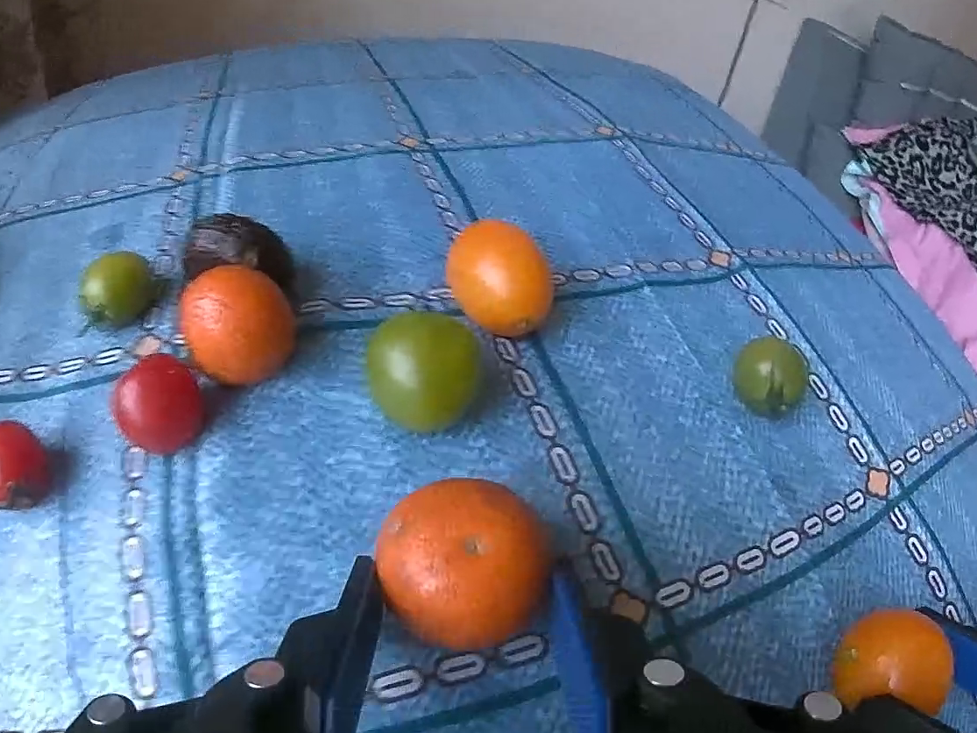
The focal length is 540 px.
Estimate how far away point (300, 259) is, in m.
0.202
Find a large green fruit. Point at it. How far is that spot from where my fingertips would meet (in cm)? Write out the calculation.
Where the fingertips would meet: pixel (461, 580), depth ≈ 13.1 cm
Large green fruit: pixel (422, 370), depth ≈ 14.3 cm
Ahead = object depth - fingertip depth = 14.3 - 13.1 = 1.2 cm
Right of the fingertips ≈ -1.0 cm
Down from the fingertips ≈ -5.3 cm
Total distance = sqrt(ahead^2 + right^2 + down^2) = sqrt(1.2^2 + (-1.0)^2 + (-5.3)^2) = 5.5 cm
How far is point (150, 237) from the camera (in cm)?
20.2
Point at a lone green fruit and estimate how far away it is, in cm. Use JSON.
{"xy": [768, 377], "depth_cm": 16.8}
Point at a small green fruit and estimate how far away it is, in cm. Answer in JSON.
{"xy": [116, 287], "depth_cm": 15.8}
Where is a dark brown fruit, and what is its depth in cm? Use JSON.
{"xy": [237, 249], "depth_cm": 15.6}
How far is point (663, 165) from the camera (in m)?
0.285
